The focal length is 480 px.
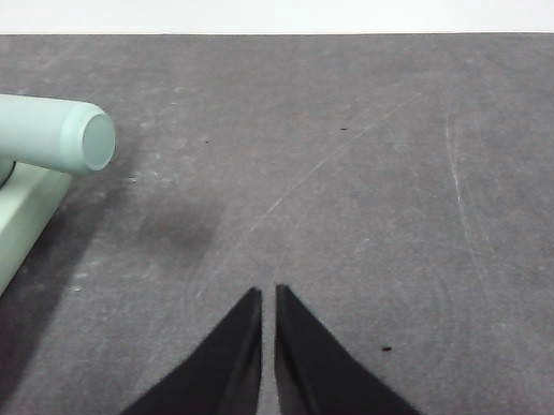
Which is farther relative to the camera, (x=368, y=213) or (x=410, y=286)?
(x=368, y=213)

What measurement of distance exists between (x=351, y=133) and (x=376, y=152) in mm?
39

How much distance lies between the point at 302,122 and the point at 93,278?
24.6cm

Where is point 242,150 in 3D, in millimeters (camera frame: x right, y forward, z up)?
(-30, 413, 49)

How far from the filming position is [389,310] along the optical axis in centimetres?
27.3

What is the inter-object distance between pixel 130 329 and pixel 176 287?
36mm

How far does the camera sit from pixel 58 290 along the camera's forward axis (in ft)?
0.92

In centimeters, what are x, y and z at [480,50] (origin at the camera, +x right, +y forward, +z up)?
(26.1, 62.3, 20.2)

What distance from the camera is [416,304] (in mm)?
277

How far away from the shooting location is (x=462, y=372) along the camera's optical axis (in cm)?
24.3

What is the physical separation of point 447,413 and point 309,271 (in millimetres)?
106

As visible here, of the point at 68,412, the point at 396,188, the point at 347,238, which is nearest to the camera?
the point at 68,412

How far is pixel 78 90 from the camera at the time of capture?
512 mm

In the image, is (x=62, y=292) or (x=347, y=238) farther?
(x=347, y=238)

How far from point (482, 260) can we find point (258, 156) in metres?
0.19

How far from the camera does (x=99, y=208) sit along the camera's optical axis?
343 mm

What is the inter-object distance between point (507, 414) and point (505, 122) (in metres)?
0.31

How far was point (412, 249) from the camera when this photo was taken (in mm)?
315

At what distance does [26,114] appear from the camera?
0.656 feet

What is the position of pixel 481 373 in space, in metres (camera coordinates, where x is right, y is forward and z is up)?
(0.099, 0.243, -0.081)

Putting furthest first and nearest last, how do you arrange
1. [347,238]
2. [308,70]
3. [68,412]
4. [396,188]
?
[308,70]
[396,188]
[347,238]
[68,412]

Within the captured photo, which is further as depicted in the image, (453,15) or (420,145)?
(453,15)

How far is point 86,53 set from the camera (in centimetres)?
60.4
